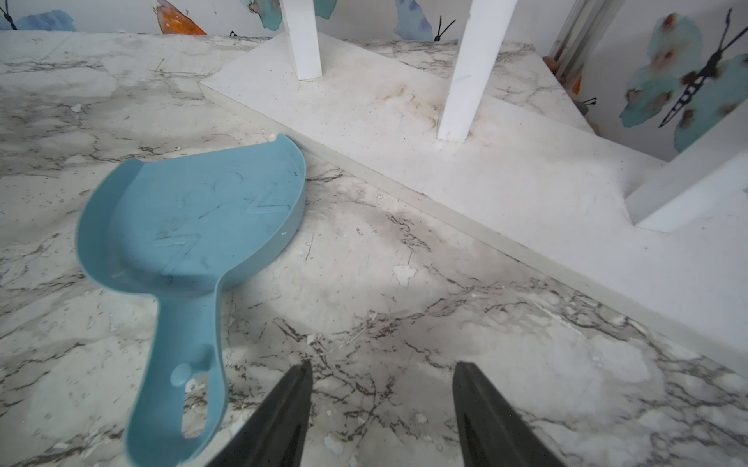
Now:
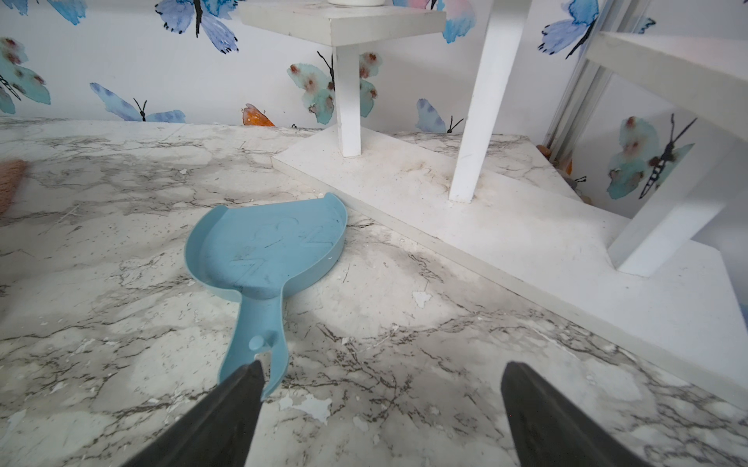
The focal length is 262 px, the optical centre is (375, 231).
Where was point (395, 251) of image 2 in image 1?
[370, 212]
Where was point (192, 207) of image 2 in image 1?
[93, 163]
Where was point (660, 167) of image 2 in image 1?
[696, 86]
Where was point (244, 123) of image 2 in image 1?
[162, 30]
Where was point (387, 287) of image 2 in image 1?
[361, 262]
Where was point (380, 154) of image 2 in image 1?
[348, 75]
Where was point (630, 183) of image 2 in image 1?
[651, 107]
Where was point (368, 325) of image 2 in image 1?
[339, 316]
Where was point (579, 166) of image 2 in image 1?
[589, 84]
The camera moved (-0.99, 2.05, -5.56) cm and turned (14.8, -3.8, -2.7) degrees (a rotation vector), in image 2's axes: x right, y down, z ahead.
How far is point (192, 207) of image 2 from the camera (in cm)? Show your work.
In image 1: (93, 163)
Lens distortion: small
Corrected for the turn = (93, 163) rotated by (-14.8, 3.8, 2.7) degrees = (139, 223)
Parallax in x = 139 − 192 = -53 px
Pixels from centre = 139 − 375 = -236 px
Depth = (focal length × move right − pixels from centre × move ahead) ÷ parallax = (262 × (-0.99) − (-236) × (-5.56)) ÷ (-53) = (-259.38 − 1312.16) ÷ (-53) = -1571.54 ÷ (-53) = 29.7 cm
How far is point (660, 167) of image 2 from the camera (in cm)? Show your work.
In image 1: (696, 86)
Lens distortion: small, but non-square pixels can throw off triangulation
Estimated depth ≈ 30.1 cm
